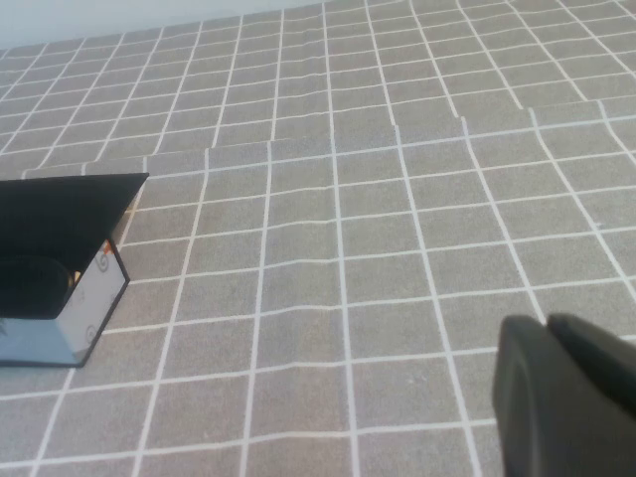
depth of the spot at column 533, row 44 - 56.1 centimeters
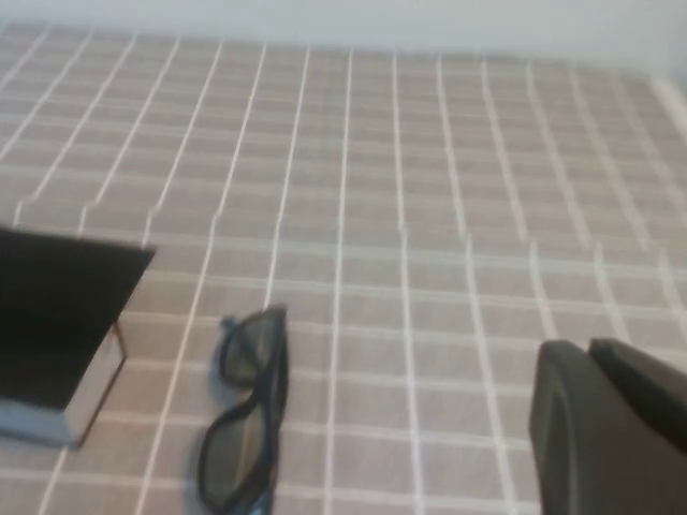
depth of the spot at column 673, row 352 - 43.6 centimeters
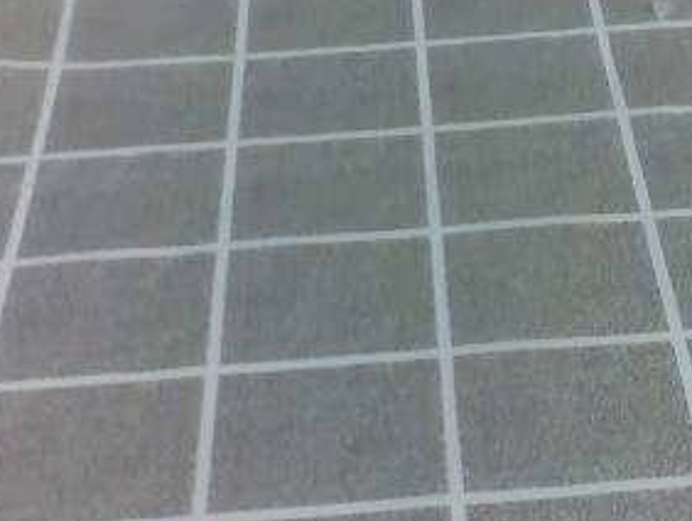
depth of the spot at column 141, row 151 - 37.3 centimeters
